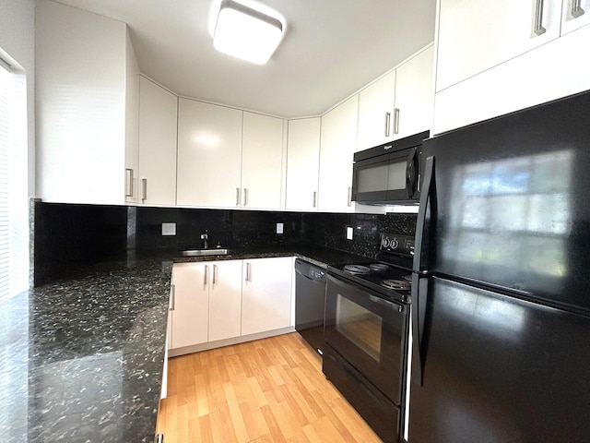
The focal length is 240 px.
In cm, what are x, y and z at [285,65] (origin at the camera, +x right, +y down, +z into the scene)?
(-7, -107, 167)

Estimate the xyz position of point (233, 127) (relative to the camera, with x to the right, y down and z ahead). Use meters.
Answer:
(-0.61, -0.93, 2.43)

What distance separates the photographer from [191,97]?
2.24 meters

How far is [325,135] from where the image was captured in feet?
7.89

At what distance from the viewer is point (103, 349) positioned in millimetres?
714

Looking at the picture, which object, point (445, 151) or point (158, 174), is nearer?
point (445, 151)

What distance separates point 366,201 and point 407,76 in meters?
0.84

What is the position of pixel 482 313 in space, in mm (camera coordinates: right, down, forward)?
(648, 317, 842)

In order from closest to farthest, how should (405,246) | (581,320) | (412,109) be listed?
(581,320)
(412,109)
(405,246)

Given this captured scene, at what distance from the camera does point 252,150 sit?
8.26 feet

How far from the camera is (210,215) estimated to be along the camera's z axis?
2672 millimetres

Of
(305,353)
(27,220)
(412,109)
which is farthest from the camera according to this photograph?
(305,353)

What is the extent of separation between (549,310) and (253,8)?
168cm

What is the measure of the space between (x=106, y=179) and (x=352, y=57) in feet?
5.38

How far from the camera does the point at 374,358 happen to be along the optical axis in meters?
1.42

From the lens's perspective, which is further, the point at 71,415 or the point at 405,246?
the point at 405,246

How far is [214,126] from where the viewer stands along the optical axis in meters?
2.36

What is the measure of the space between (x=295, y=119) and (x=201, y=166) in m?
1.11

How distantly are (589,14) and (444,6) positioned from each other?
22.7 inches

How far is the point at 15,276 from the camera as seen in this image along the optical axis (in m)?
1.17

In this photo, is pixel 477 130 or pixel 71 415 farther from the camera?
pixel 477 130

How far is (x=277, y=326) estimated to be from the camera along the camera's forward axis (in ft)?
8.03

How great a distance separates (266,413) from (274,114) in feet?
8.43
